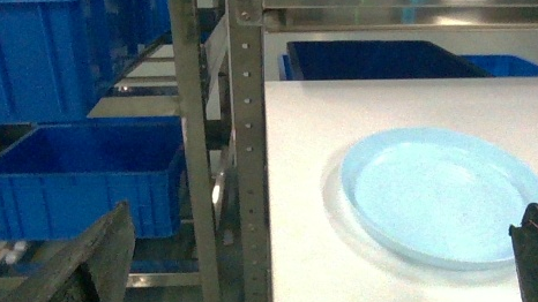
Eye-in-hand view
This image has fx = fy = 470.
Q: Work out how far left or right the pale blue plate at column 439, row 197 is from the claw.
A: Just about 138 mm right.
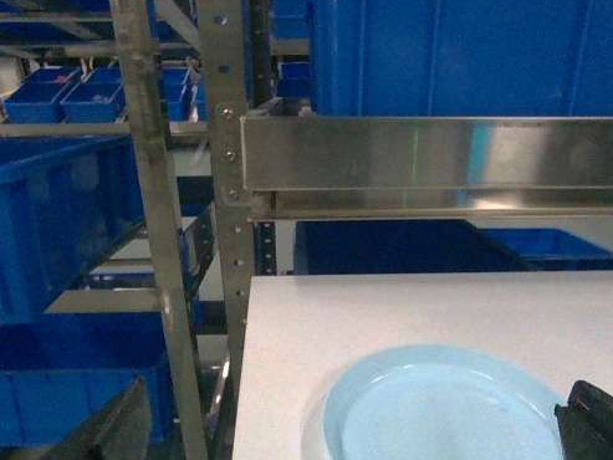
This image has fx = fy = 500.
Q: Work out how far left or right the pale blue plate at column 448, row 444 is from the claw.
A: Just about 92 mm right.
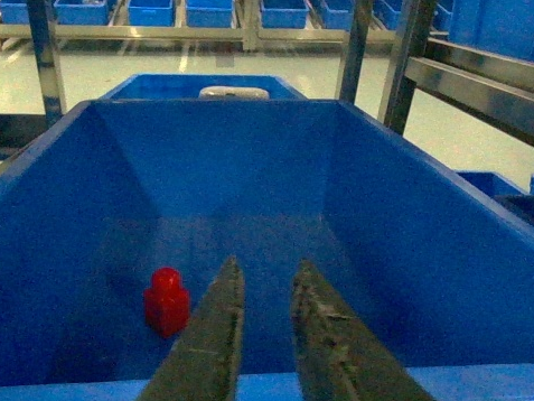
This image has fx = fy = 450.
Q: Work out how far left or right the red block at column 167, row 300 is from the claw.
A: Just about 64 mm left.
